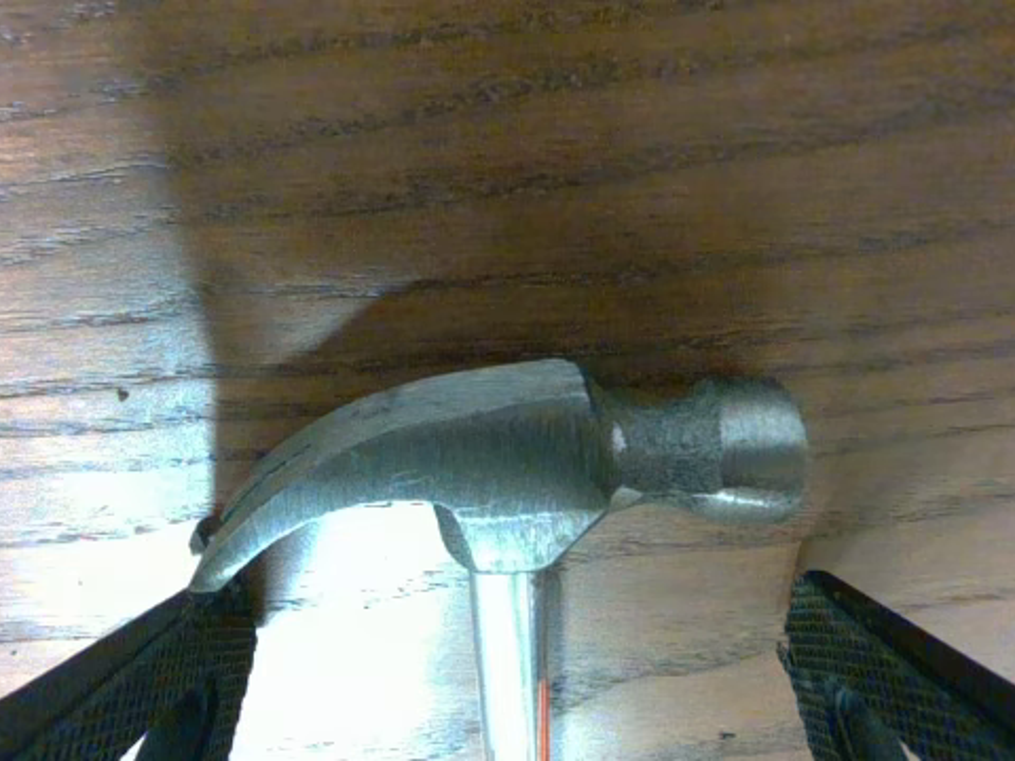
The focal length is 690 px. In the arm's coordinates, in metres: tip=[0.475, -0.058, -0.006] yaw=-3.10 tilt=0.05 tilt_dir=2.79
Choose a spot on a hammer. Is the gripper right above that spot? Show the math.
Hammer: at (531, 451)
Where the gripper would land: (512, 629)
Gap right in the picture ≈ 0.001 m
Gap up in the picture ≈ 0.036 m
Picture right, in the arm's axes = (cos(yaw), sin(yaw)) = (cos(-3.10), sin(-3.10)) = (-0.999, -0.042)
Picture up, in the arm's axes = (-sin(yaw), cos(yaw)) = (0.042, -0.999)
Move = gap right × picture right + gap up × picture up = 0.001 × (-0.999, -0.042) + 0.036 × (0.042, -0.999) = (0.001, -0.036) m
Goal = tip + move = (0.475, -0.058) + (0.001, -0.036) = (0.476, -0.094) m
Length of the move = √(0.001² + (-0.036)²) = 0.036 m
Lined up (within 0.02 m)? 0.036 ≥ 0.02, so no
